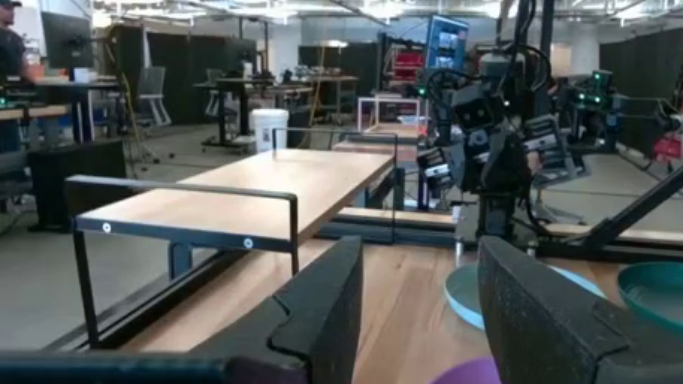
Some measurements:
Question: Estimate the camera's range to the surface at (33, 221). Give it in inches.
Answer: approx. 147.4 inches

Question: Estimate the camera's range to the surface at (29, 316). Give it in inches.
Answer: approx. 92.9 inches

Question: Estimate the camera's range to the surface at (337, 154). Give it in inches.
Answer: approx. 29.3 inches

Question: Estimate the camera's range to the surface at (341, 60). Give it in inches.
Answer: approx. 208.2 inches

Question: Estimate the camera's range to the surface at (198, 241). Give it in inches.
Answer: approx. 15.6 inches

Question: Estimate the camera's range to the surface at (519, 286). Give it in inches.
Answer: approx. 3.2 inches

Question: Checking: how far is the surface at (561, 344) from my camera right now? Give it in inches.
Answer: approx. 2.6 inches

